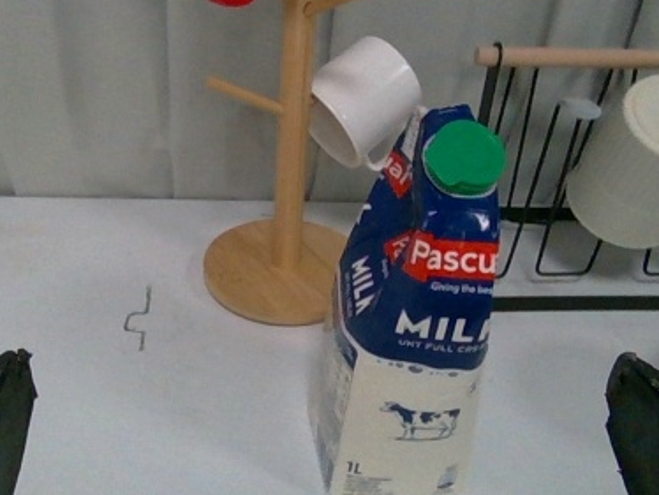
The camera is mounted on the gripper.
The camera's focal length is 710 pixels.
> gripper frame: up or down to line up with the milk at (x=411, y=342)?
down
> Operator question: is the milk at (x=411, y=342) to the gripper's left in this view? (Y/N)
N
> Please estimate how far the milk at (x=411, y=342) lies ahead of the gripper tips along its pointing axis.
15.3 centimetres
